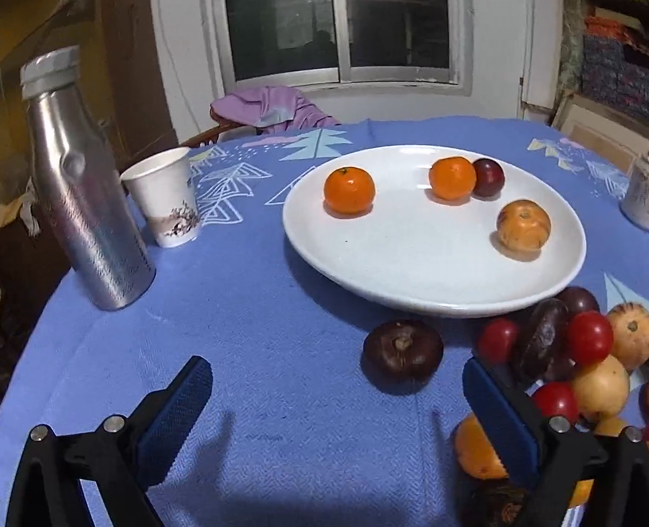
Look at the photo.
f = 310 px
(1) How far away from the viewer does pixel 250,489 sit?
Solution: Approx. 11.5 centimetres
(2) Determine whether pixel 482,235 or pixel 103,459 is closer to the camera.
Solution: Pixel 103,459
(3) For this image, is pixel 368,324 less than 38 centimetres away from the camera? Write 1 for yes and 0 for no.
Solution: 1
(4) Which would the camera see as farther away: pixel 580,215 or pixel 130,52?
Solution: Pixel 130,52
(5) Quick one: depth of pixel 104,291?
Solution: Approx. 20.8 centimetres
